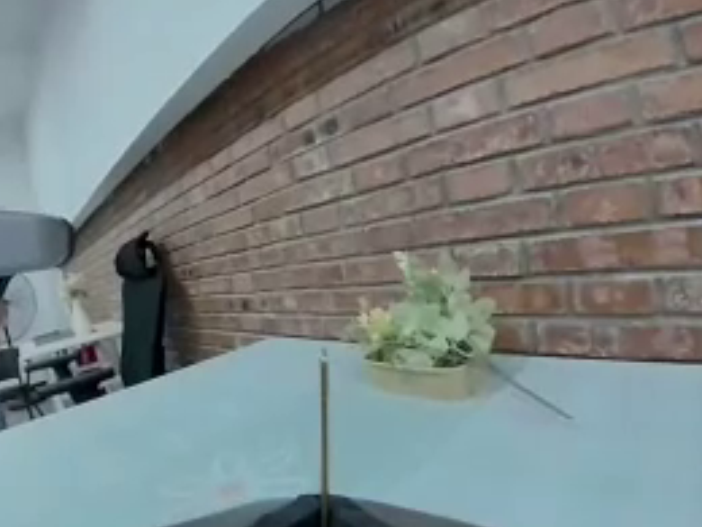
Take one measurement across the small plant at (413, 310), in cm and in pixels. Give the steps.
Actual size ≈ 17.9 cm
Endpoints: (363, 307), (493, 315)
Size in the image = √((493 - 363)² + (315 - 307)²) = 130 px
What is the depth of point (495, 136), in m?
0.54
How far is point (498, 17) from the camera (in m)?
0.49
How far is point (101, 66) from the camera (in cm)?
132.2
